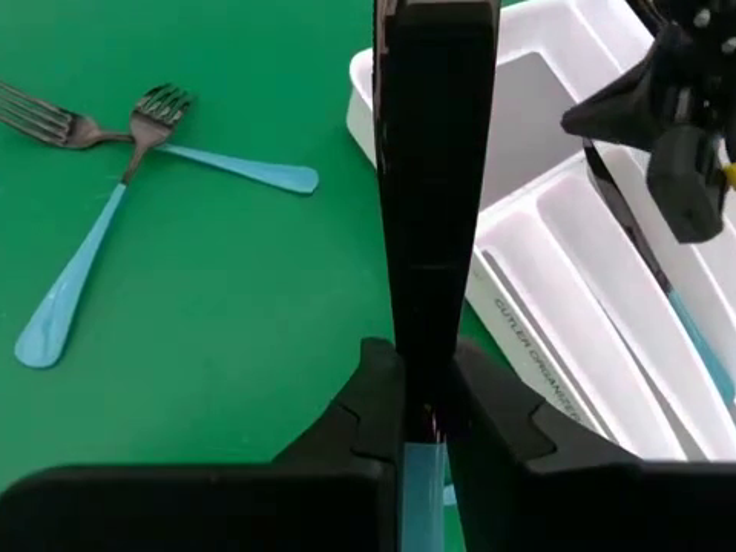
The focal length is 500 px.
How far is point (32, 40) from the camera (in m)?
0.266
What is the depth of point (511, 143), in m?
0.380
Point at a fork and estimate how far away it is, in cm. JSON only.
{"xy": [161, 108], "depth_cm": 27.4}
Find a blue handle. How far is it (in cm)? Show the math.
Position in the image: (42, 339)
Edges: (30, 365), (120, 184)
Span in the image = √((120 - 30)² + (365 - 184)²) = 202 px
Real span ≈ 9.6 cm
Depth = focal length × real span / span in the image = 500 × 9.6 / 202 = 23.8 cm
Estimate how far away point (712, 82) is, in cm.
24.4
